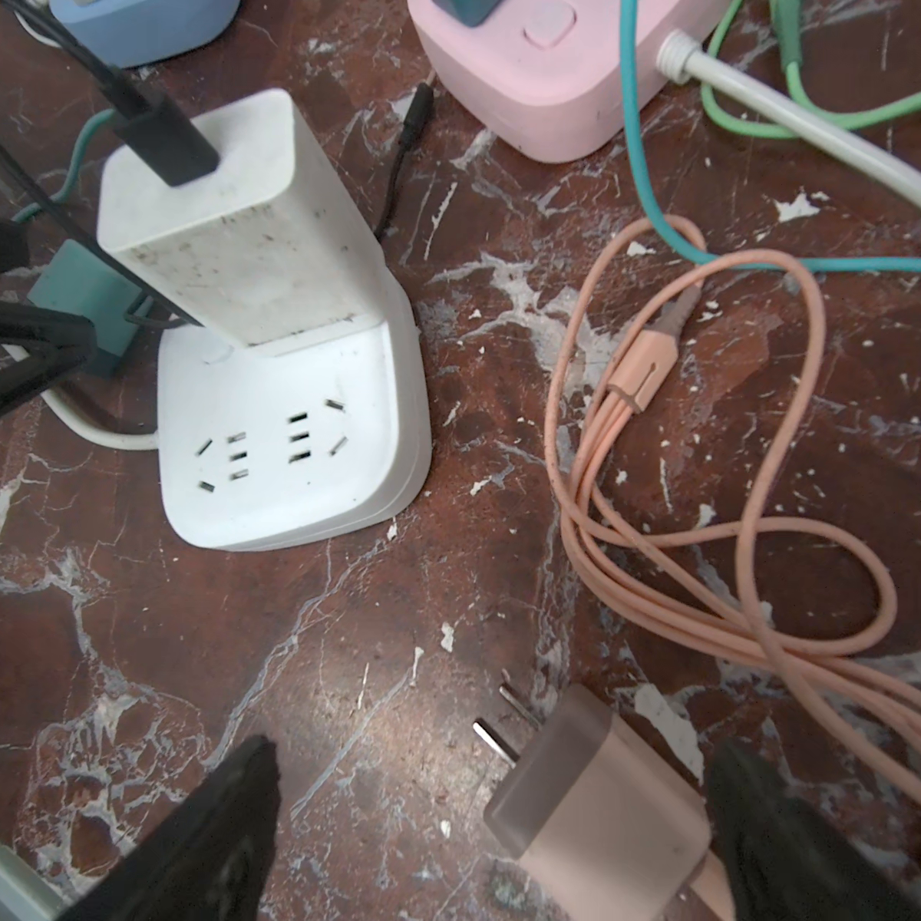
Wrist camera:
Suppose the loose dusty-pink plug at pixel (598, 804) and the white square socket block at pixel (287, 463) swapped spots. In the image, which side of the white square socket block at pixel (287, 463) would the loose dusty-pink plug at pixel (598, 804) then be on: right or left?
Left
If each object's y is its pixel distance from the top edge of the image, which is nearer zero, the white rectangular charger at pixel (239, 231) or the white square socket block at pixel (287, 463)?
The white rectangular charger
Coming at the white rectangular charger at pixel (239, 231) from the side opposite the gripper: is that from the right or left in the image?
Left
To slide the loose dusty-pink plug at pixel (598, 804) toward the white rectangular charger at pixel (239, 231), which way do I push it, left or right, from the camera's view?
Left
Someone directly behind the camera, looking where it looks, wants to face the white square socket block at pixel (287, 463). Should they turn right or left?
Left
